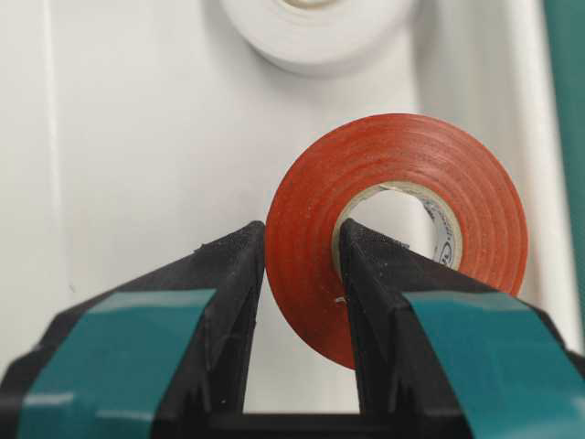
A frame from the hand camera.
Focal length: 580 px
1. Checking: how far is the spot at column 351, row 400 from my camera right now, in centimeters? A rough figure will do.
Close to 22 centimetres.
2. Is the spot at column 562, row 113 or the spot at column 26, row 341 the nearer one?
That's the spot at column 562, row 113.
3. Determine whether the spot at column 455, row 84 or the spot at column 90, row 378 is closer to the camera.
The spot at column 90, row 378 is in front.
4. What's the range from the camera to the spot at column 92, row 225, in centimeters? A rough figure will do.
Around 25 centimetres.
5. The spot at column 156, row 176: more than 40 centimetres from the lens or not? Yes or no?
No
